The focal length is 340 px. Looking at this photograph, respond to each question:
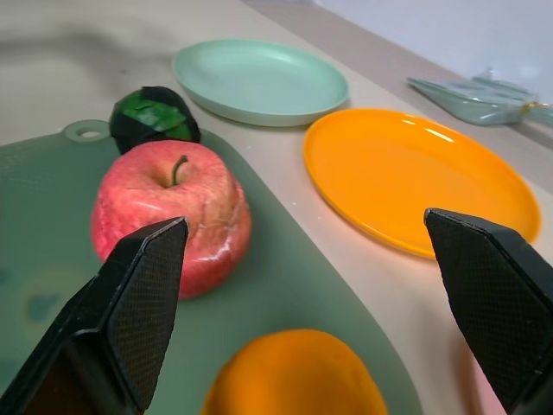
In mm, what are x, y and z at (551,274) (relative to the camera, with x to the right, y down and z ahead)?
(53, 13, 63)

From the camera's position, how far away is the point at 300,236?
23.9 cm

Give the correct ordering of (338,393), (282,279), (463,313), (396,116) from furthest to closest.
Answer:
(396,116) > (282,279) > (338,393) > (463,313)

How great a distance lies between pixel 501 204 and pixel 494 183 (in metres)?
0.026

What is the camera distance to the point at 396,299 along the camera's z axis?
21.3 cm

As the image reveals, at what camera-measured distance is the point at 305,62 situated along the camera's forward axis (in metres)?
0.443

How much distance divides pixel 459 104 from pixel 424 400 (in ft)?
1.279

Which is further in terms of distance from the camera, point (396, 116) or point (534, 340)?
point (396, 116)

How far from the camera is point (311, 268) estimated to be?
0.219 meters

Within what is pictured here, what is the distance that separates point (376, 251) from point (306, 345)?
12.8cm

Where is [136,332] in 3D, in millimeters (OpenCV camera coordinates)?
(-27, 25, 67)

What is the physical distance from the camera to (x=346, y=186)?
0.285m

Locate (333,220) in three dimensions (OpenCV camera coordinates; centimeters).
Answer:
(4.7, 1.0, 25.6)

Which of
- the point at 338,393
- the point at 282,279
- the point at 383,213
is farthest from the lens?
the point at 383,213

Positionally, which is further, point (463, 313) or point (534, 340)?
point (463, 313)

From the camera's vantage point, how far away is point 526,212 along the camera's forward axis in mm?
278

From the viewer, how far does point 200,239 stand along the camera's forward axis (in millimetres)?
157

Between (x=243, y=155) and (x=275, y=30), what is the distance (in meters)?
0.389

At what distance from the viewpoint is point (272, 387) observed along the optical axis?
114 millimetres

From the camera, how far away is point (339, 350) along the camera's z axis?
0.431 feet

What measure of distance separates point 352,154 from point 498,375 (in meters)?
0.271

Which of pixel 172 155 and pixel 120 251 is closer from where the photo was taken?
pixel 120 251

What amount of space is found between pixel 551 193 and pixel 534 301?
0.369m
